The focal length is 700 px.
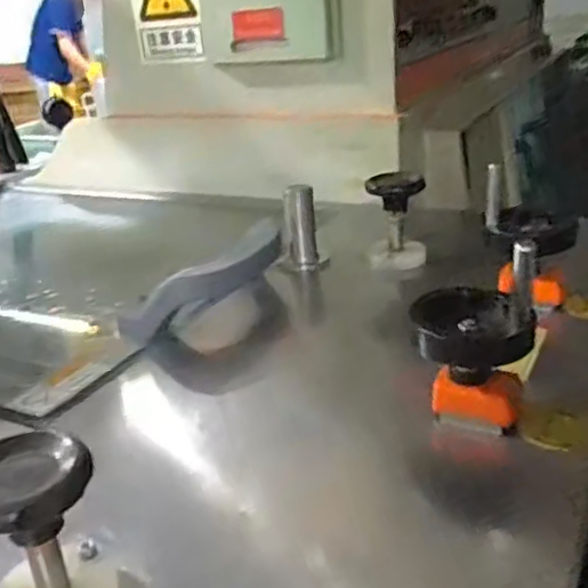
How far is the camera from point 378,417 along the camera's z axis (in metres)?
0.917

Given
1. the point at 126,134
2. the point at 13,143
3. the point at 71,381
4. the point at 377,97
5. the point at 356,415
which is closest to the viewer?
the point at 71,381

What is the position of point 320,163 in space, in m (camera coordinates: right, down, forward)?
(0.045, -0.223, 1.207)

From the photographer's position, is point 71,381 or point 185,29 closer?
point 71,381

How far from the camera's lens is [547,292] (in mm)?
740

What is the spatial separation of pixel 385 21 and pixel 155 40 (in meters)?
0.439

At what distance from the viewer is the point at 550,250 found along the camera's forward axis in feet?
2.398

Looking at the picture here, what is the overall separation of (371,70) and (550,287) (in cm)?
53.1

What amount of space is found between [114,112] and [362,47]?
0.524 metres

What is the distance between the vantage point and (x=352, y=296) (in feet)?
3.009

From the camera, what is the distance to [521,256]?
0.511 metres

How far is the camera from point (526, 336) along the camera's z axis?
1.755ft

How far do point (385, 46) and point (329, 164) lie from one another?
210mm

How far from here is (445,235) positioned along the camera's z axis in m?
1.245

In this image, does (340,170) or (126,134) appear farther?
(126,134)

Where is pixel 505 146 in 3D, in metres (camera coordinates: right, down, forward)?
(0.456, -0.318, 1.529)

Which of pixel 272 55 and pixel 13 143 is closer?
pixel 272 55

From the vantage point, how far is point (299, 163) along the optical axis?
4.013 feet

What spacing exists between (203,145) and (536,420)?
0.897 m

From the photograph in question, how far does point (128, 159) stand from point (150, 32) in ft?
0.805

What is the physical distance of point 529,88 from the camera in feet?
6.546

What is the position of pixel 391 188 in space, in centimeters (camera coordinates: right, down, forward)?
(12.0, -12.9, 86.9)

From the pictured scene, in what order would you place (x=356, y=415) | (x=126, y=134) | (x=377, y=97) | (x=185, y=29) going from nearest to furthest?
(x=356, y=415)
(x=377, y=97)
(x=185, y=29)
(x=126, y=134)
